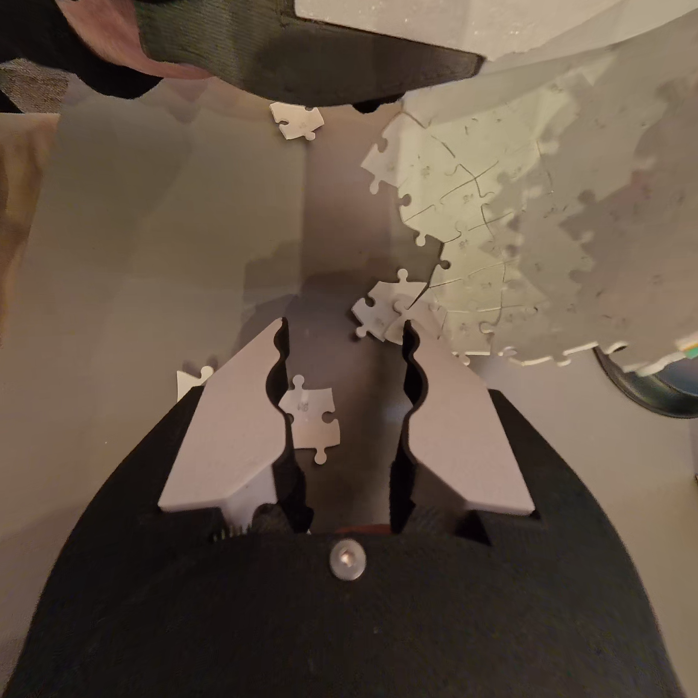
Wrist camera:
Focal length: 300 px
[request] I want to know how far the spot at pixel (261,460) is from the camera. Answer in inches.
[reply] approx. 2.7 inches
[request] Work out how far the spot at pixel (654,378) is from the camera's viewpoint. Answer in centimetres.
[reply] approx. 15.7 centimetres
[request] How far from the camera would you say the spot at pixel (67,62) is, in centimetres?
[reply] approx. 11.0 centimetres
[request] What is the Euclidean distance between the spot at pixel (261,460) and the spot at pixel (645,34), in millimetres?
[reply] approx. 160 millimetres
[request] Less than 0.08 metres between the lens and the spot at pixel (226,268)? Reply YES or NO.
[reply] NO
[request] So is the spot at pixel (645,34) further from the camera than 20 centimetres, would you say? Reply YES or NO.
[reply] NO
